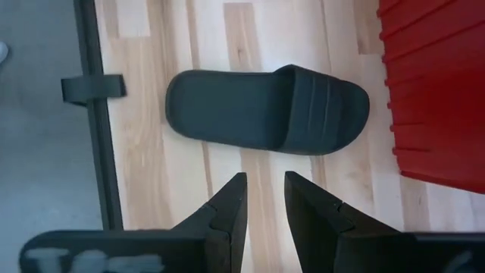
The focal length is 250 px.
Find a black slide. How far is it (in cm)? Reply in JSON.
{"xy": [292, 110], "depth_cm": 24.4}
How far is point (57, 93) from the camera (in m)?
1.001
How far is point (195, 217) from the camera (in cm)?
6.4
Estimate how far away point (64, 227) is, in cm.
101.5
